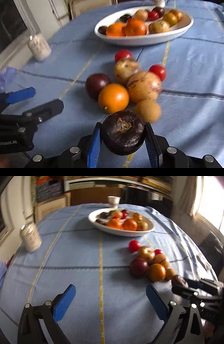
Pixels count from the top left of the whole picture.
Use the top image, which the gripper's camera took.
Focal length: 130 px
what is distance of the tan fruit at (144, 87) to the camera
15.1 cm

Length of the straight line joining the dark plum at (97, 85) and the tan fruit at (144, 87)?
6.6 cm

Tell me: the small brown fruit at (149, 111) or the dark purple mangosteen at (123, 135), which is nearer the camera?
the dark purple mangosteen

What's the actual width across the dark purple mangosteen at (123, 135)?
3.9 cm

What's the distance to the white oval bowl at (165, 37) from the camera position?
22.0 cm

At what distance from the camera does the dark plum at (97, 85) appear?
17.6 cm

